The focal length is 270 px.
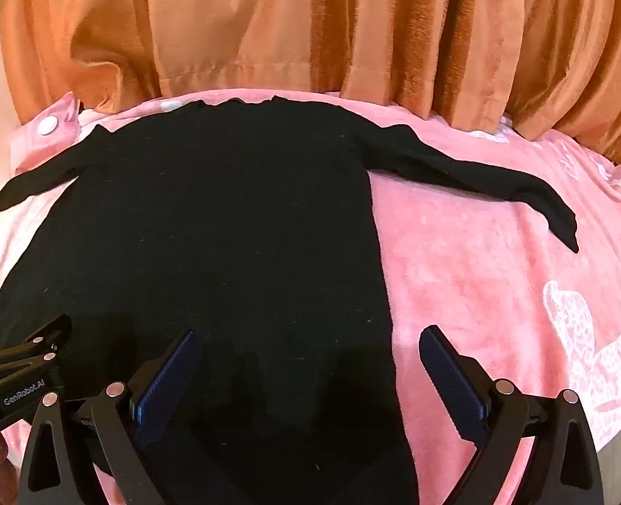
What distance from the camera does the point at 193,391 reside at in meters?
0.140

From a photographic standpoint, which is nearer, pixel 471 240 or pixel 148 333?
pixel 148 333

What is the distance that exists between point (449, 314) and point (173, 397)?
18.4 cm

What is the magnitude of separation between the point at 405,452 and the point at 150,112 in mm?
596

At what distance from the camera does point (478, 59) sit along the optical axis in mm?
297

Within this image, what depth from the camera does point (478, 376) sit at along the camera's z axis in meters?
0.073

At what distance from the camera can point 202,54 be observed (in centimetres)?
35.4

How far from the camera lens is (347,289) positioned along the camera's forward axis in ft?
0.607

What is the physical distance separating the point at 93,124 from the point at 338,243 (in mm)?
567

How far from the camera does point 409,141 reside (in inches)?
11.47

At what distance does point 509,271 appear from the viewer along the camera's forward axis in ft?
0.668

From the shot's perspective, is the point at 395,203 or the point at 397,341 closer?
the point at 397,341

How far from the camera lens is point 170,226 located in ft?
0.715

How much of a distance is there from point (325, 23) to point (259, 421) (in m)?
0.505

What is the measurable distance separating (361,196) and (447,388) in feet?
0.617

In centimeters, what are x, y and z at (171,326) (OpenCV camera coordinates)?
(-9.4, 5.0, 16.3)

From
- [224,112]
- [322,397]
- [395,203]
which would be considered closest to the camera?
[322,397]

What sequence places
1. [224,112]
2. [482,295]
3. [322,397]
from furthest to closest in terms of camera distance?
[224,112] > [482,295] > [322,397]

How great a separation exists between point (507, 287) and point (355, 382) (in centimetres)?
16.1

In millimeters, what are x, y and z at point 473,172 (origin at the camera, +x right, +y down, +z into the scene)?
(176, -86, 248)

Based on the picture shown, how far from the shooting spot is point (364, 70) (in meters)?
0.371

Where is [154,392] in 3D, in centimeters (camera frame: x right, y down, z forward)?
(-5.0, 4.5, 6.9)
